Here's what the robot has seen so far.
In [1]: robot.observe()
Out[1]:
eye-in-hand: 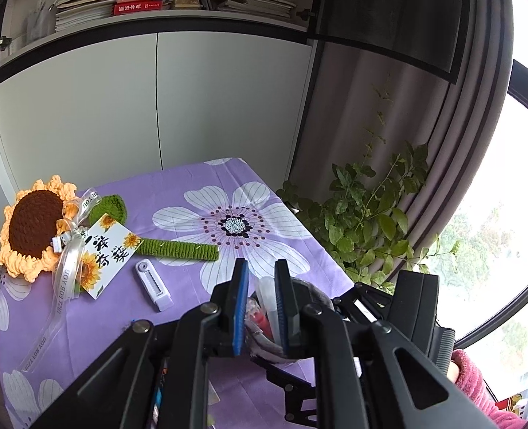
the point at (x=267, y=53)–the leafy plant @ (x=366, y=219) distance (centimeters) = 59.6
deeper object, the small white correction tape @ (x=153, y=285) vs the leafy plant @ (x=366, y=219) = leafy plant
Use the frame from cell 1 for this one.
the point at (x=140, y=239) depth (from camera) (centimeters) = 27.4
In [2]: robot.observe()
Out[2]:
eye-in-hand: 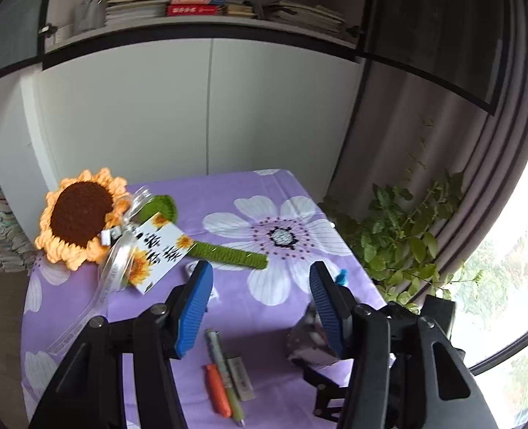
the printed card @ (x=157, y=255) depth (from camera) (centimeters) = 28.6
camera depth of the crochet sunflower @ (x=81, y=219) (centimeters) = 25.9
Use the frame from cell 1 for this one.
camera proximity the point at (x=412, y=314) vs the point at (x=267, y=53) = point at (x=412, y=314)
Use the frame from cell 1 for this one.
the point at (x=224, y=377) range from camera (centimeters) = 19.0
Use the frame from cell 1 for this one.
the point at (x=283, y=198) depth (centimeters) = 71.1
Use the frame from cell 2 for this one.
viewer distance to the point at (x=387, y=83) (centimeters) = 61.8
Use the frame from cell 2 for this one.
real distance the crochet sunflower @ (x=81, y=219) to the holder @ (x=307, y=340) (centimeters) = 34.6
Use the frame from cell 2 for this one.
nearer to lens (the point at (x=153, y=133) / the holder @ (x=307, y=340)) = holder @ (x=307, y=340)
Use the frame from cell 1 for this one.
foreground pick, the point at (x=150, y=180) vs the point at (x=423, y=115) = point at (x=150, y=180)
